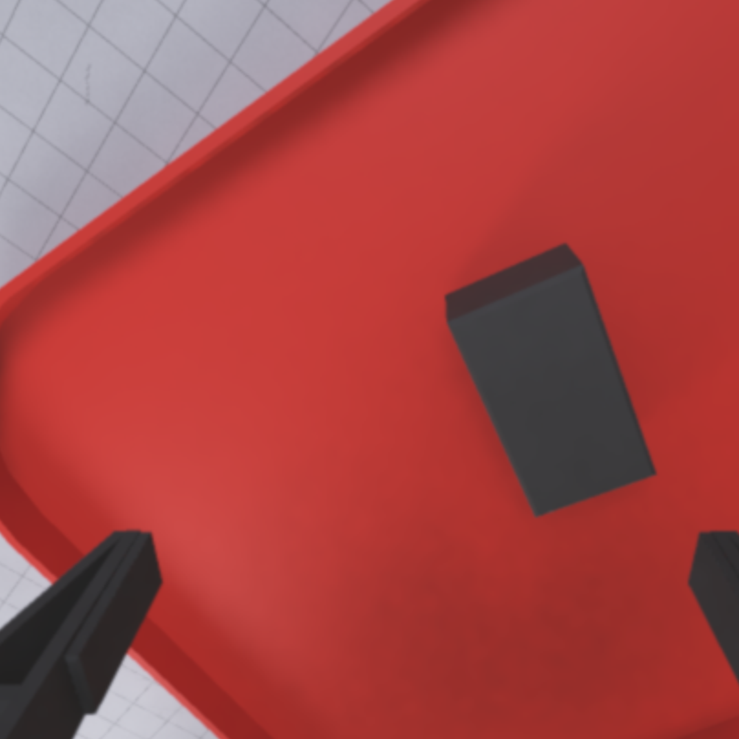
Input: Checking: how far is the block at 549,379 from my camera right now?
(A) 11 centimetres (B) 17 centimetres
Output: (B)
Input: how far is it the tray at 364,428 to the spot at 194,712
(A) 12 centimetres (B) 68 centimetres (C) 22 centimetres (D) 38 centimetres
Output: (A)
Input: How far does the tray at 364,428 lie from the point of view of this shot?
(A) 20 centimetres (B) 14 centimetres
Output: (A)
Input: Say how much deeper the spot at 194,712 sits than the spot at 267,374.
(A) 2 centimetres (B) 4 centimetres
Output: (B)
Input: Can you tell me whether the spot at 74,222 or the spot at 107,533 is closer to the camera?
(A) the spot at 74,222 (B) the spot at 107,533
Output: (A)
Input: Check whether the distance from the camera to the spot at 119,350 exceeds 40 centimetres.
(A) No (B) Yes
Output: (A)
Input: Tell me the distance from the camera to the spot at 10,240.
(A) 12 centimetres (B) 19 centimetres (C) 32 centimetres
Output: (B)
